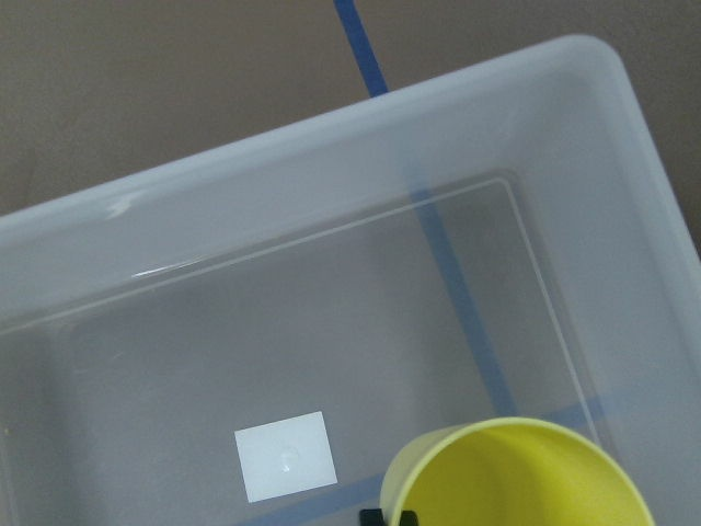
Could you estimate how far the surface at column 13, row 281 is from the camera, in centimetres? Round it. 22 cm
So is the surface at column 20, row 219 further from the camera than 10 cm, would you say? Yes
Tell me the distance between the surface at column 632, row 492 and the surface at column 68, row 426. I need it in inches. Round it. 10 in
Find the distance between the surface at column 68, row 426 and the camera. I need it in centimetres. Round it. 26 cm
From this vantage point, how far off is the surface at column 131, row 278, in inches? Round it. 10 in
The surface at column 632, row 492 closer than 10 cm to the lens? No
